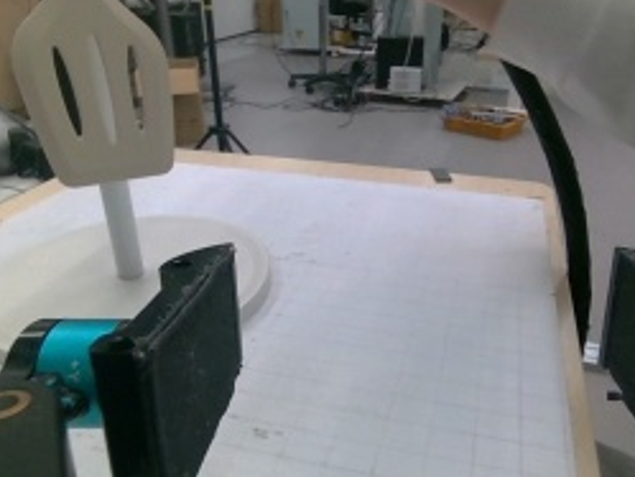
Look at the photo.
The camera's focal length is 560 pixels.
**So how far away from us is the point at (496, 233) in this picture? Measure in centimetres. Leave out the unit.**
50.3

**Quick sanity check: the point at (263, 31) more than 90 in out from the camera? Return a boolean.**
true

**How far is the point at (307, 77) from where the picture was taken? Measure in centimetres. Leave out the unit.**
372.2

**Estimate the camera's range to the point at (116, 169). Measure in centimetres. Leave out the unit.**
37.8

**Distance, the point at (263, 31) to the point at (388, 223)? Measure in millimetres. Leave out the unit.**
4996

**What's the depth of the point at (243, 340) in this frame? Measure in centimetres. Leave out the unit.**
37.0

